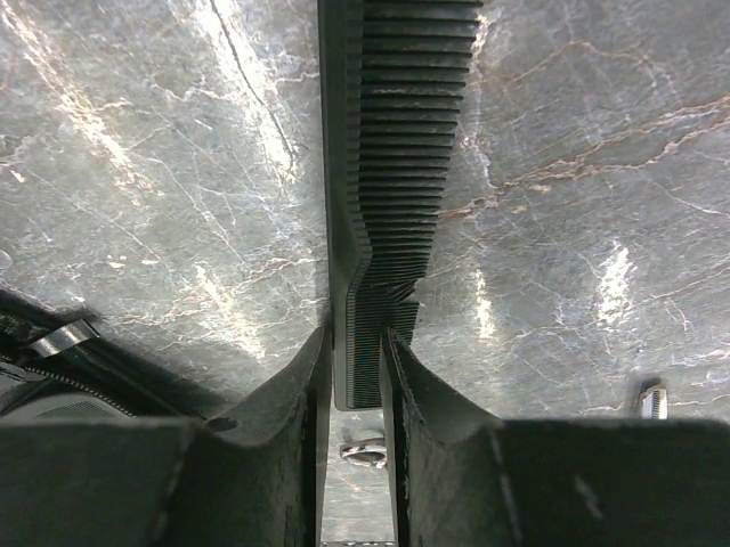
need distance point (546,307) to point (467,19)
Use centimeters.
9.0 centimeters
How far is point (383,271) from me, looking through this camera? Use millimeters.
126 millimeters
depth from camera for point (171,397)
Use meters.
0.192 meters
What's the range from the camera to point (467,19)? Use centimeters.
8.0 centimeters
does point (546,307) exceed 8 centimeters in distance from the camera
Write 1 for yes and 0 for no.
1
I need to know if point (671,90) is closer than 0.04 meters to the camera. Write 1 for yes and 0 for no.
0
